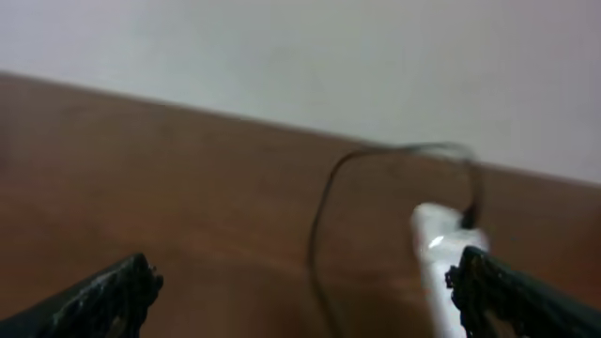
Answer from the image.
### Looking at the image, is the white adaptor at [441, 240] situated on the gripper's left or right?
Right.

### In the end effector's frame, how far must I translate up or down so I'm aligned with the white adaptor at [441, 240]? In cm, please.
Down by 14.9 centimetres.

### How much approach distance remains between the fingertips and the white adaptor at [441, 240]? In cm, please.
21.0 centimetres.

